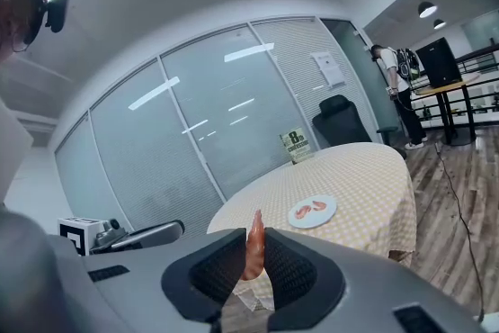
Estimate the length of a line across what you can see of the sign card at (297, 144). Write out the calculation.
Actual size ≈ 16.2 cm
Endpoints: (287, 150), (307, 140)
Apparent size = √((307 − 287)² + (150 − 140)²) = 22 px
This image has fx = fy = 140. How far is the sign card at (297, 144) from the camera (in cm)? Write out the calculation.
Distance from the camera = focal length × actual size ÷ apparent size = 140 × 16.2 ÷ 22 = 103.1 cm
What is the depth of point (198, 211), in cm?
117.8
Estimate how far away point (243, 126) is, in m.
1.221
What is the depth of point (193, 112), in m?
1.153
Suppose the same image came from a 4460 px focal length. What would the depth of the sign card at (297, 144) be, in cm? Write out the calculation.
Distance from the camera = focal length × actual size ÷ apparent size = 4460 × 16.2 ÷ 22 = 3284.2 cm
